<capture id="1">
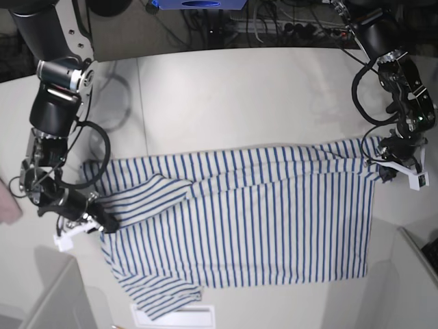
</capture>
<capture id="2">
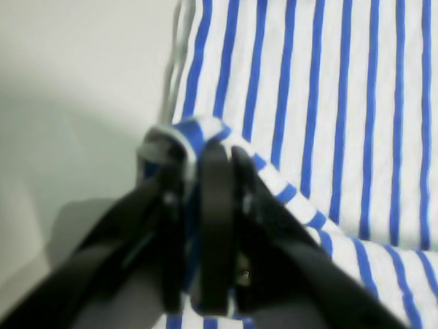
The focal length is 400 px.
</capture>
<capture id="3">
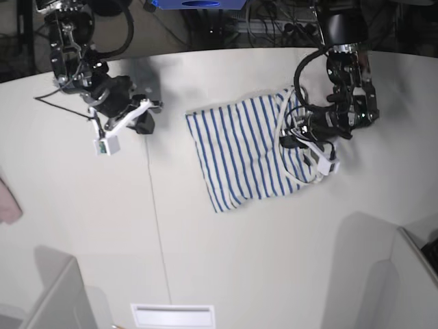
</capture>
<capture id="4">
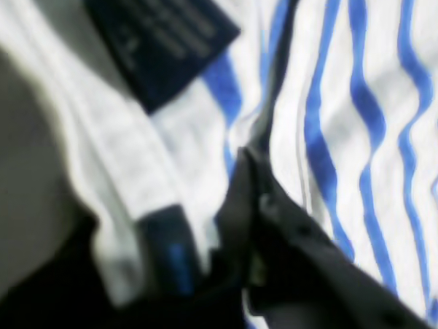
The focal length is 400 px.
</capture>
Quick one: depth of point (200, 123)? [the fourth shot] 10.8 cm
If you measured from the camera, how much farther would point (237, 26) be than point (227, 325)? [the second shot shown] 4.3 cm
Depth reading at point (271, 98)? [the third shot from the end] 20.6 cm
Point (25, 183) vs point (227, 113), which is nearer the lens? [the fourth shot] point (25, 183)
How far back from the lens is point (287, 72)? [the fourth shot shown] 12.5 cm
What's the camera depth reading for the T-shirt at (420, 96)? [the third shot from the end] 22.5 cm
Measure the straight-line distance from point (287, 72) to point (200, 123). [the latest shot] 3.5 cm
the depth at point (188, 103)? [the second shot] 19.4 cm
